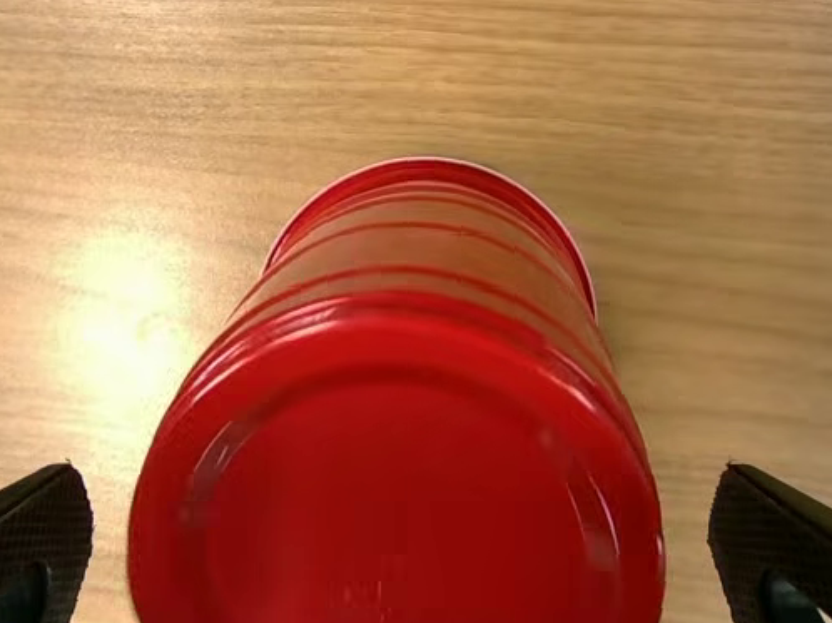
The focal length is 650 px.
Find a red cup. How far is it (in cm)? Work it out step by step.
Location: (395, 470)
Endpoints: (169, 410), (629, 410)
Span in the image = 629 − 169 = 460 px
Physical span ≈ 5.4 cm
Depth = focal length × physical span / span in the image = 650 × 5.4 / 460 = 7.6 cm
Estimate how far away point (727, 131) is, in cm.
17.1
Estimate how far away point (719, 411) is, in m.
0.182
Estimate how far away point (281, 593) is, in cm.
7.9
